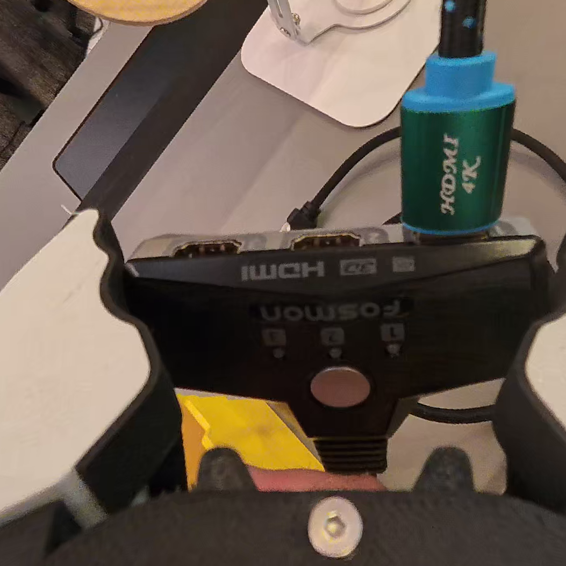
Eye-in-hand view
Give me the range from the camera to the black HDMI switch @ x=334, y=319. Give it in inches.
about 3.8 in
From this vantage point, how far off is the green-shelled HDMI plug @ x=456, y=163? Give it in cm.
about 7.4 cm
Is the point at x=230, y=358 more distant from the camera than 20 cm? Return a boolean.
false
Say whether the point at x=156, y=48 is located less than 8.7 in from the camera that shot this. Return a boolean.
false
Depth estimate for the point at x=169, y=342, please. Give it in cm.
about 10.8 cm
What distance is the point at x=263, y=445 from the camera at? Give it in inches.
about 10.4 in
